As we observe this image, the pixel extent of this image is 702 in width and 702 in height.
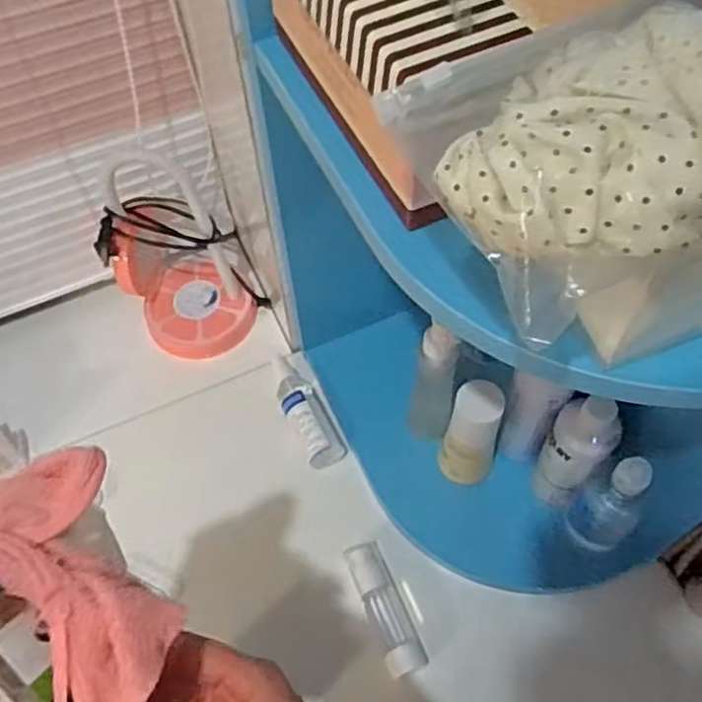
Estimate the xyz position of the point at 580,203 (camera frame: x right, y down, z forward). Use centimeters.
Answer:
(7.5, -4.8, 23.0)

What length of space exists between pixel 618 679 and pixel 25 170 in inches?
29.42

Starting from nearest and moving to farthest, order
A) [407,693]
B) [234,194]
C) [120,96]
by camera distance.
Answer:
[407,693] → [120,96] → [234,194]

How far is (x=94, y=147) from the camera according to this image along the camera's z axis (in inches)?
28.15

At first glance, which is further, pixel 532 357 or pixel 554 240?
pixel 532 357

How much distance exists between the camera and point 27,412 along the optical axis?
795mm

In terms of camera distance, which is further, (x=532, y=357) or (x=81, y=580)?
(x=532, y=357)

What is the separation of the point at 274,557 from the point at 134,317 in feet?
1.084

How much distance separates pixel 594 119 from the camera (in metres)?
0.231

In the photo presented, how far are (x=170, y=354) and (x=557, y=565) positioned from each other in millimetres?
469

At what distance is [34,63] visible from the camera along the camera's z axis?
2.055 ft

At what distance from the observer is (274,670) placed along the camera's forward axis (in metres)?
0.336

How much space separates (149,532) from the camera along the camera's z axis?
698mm

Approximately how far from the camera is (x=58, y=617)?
0.279 metres

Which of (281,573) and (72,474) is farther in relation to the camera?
(281,573)

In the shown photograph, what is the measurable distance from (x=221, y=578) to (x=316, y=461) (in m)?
0.146

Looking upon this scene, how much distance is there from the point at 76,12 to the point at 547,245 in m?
0.539

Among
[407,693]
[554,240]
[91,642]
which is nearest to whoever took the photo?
[554,240]

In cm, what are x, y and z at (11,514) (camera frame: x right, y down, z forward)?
(-14.5, 6.9, 30.0)

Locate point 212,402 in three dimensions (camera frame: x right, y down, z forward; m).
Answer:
(-0.143, 0.054, 0.729)

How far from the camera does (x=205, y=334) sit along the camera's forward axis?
31.93 inches

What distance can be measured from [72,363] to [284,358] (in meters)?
0.247

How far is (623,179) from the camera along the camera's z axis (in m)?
0.226
